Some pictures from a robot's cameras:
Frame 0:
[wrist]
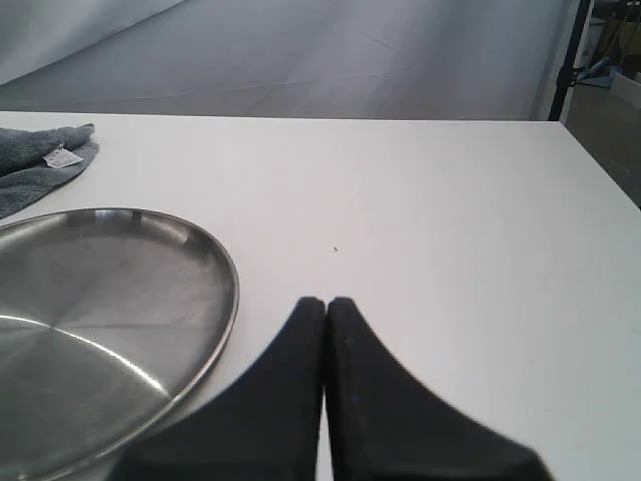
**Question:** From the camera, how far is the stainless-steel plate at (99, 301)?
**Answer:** About 369 mm

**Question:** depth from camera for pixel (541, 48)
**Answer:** About 1061 mm

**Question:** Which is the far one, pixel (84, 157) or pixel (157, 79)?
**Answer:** Pixel (157, 79)

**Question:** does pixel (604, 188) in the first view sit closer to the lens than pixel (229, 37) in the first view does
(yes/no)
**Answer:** Yes

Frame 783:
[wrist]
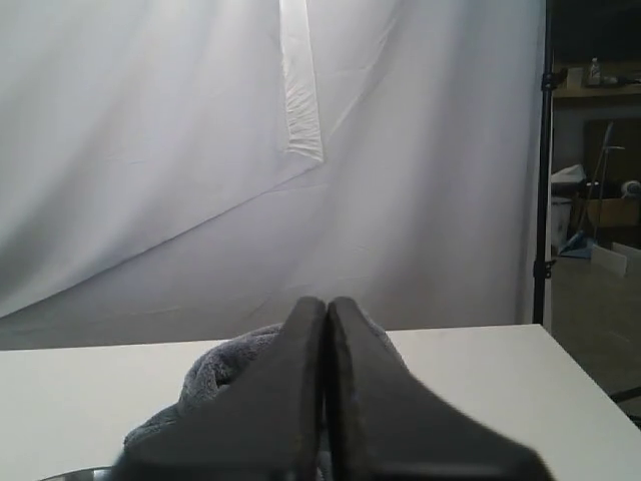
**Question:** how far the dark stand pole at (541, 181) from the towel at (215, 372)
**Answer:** About 923 mm

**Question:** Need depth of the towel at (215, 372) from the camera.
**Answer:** About 457 mm

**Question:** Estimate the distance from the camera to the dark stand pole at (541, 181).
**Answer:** About 1124 mm

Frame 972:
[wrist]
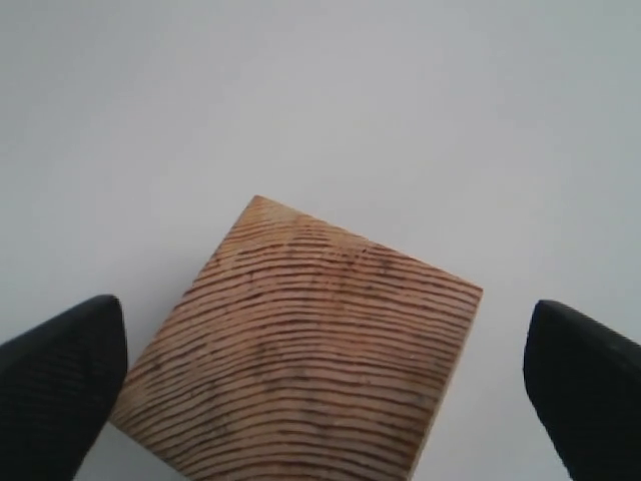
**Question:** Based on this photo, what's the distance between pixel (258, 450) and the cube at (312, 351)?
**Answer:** About 27 mm

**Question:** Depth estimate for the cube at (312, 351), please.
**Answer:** About 134 mm

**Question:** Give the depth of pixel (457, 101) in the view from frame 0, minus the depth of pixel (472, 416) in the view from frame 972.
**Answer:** 936 mm

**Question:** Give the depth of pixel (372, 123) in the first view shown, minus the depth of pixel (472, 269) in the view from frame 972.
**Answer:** 441 mm

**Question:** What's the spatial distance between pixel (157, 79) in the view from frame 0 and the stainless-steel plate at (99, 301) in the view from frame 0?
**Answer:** About 846 mm

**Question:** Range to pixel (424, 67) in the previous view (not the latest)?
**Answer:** About 1078 mm

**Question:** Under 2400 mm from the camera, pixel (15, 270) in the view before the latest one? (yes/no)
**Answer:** Yes

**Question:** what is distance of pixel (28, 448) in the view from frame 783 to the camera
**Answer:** About 514 mm

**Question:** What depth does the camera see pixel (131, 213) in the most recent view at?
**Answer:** About 258 mm

